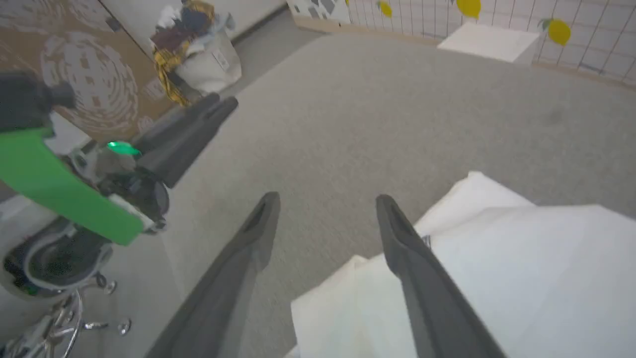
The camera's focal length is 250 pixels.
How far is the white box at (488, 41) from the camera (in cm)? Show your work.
Actual span ≈ 22.9 cm
Edges: (449, 35), (535, 49)
Span in pixels = √((535 − 449)² + (49 − 35)²) = 87 px
Depth = focal length × actual span / span in pixels = 250 × 22.9 / 87 = 65.8 cm
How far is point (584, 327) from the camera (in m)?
0.134
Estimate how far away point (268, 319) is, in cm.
20.4
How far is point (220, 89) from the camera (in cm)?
146.7
